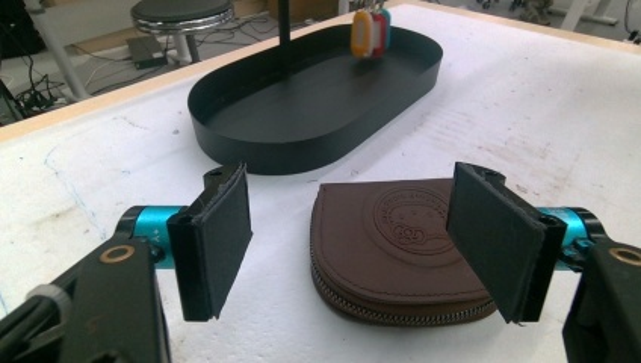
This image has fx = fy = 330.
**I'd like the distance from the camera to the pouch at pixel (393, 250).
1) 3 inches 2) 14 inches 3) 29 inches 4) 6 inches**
4

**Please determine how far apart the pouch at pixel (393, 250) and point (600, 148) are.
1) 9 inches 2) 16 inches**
1

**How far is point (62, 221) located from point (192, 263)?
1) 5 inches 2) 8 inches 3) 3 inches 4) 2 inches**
2

